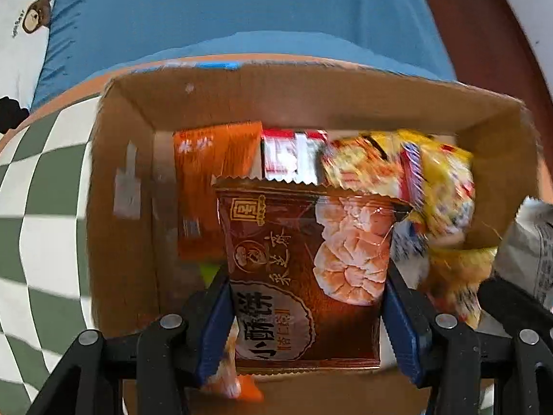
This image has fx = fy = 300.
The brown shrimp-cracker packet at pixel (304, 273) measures 0.051 m across.
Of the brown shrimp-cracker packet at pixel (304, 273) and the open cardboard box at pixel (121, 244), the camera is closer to the brown shrimp-cracker packet.
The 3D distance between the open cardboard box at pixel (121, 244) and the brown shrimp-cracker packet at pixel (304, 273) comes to 0.140 m.
